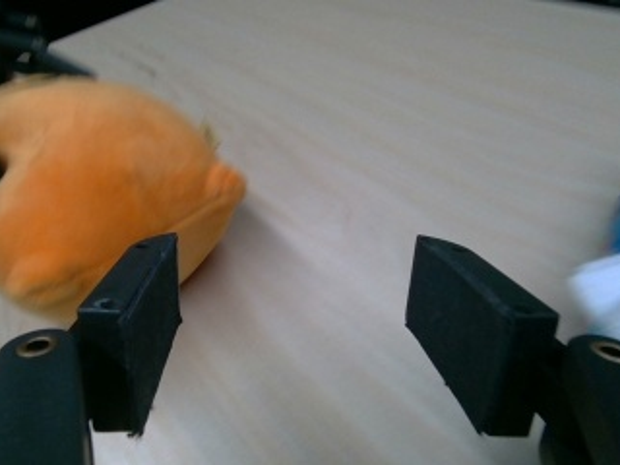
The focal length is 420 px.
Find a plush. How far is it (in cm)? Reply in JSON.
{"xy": [119, 179], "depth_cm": 16.7}
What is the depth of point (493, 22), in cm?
38.9
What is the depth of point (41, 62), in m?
0.232
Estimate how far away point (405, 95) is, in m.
0.324
